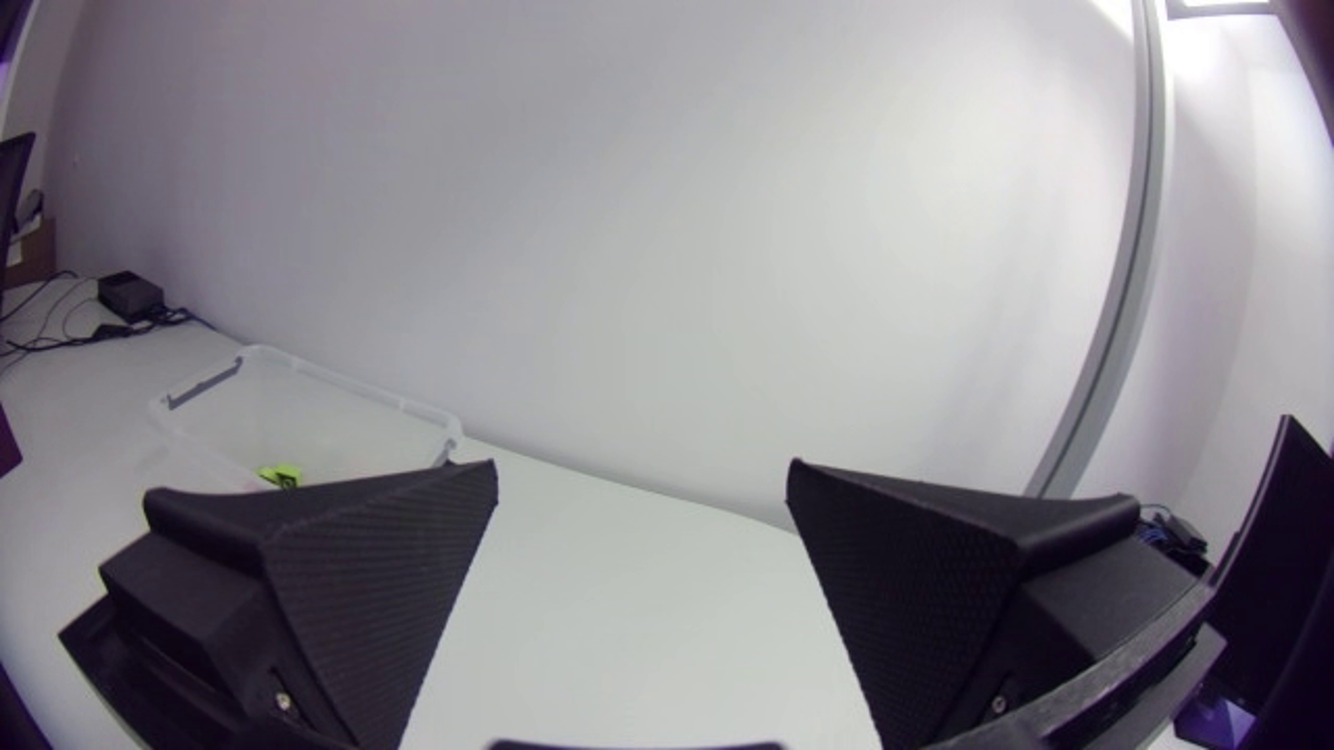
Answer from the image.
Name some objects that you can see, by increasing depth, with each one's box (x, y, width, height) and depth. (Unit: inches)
1. yellow-green object: [256, 465, 46, 25]; 15.6 in
2. clear plastic bin: [150, 346, 313, 146]; 15.9 in

